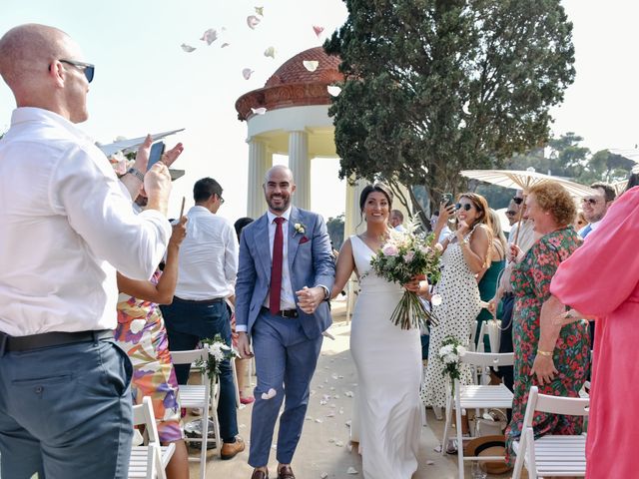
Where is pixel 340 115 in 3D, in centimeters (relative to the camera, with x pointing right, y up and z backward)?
(64, 369, -1577)

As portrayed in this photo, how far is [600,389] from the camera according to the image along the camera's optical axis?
2.40m

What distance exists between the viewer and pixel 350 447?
214 inches

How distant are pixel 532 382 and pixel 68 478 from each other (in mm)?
3229

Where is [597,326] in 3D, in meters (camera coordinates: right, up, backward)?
(1.37, -0.43, -2.61)

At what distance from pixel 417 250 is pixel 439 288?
6.21ft

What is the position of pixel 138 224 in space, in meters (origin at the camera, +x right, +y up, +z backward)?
(-0.62, 0.05, -1.80)

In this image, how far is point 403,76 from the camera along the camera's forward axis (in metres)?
15.2

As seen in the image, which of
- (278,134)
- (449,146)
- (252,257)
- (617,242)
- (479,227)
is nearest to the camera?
(617,242)

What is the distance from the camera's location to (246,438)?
19.2 ft

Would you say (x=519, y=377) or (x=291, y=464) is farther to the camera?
(x=291, y=464)

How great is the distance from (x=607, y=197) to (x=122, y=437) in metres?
6.42

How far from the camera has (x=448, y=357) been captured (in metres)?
4.54

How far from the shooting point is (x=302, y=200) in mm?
18453

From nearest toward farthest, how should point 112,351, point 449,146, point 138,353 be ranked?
point 112,351 < point 138,353 < point 449,146

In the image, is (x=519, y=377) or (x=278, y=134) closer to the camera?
(x=519, y=377)

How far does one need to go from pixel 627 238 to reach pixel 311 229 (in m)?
2.75

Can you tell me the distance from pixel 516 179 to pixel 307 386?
354 cm

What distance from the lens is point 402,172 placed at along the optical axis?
50.4ft

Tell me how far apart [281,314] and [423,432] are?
104 inches

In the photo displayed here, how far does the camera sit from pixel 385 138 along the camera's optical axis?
15.1 meters

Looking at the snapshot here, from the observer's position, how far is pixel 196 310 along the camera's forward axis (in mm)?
5387

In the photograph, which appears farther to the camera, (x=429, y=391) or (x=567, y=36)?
(x=567, y=36)
